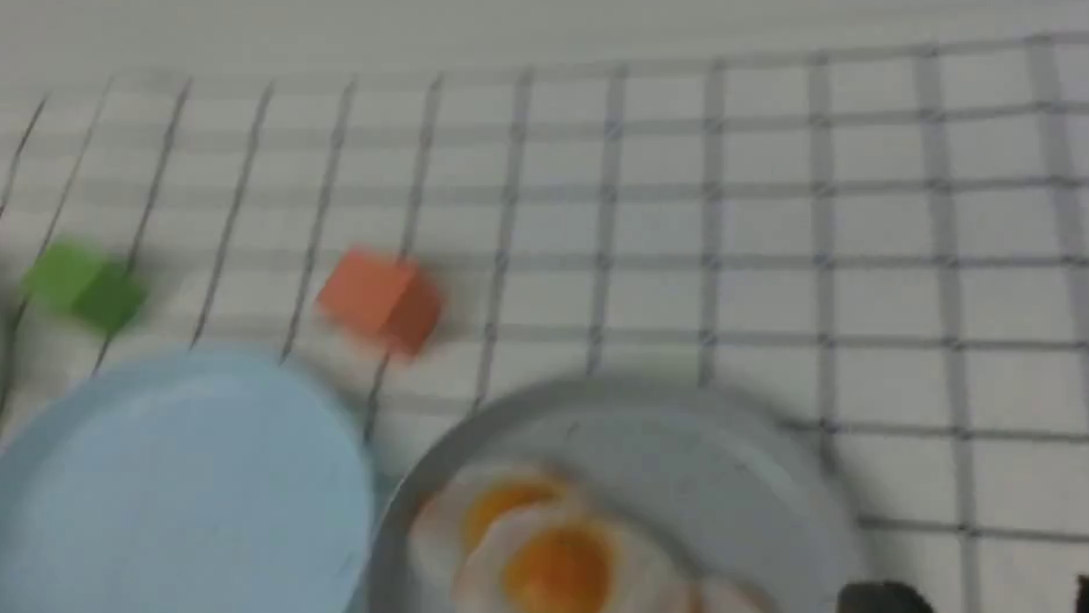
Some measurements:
### How far off is the blue plate at column 163, row 535 from the green cube at column 76, row 282 in centimetres? Reply in plain English.
Straight-line distance, the green cube at column 76, row 282 to the blue plate at column 163, row 535: 12.8cm.

### Tell me the width of the green cube in the real world. In centimetres, please. Reply in plain English.
For the green cube, the width is 3.2cm.

### How far is the blue plate from me, looking through this camera in centimetres? Reply in plain English.
Looking through the camera, the blue plate is about 45.2cm away.

